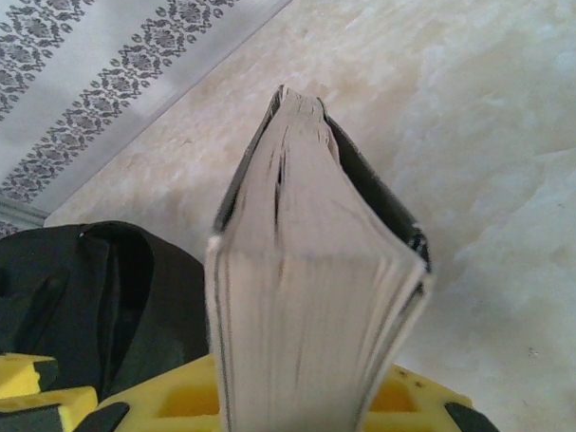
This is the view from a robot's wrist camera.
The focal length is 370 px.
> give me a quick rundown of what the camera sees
A thick book with dark covers is in the middle, its page edges facing the camera, with yellow gripper parts at the bottom. Something black sits at the left edge, and a white and grey patterned material is in the upper left. The background is a pale, mottled surface.
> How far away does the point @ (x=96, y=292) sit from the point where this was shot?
38.3 centimetres
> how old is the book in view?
Can't tell the book's age from this photo.
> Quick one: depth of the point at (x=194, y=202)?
48.0 centimetres
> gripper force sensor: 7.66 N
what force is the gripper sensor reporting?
The gripper force sensor reads 7.66 N.
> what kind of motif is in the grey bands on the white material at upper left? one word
Floral
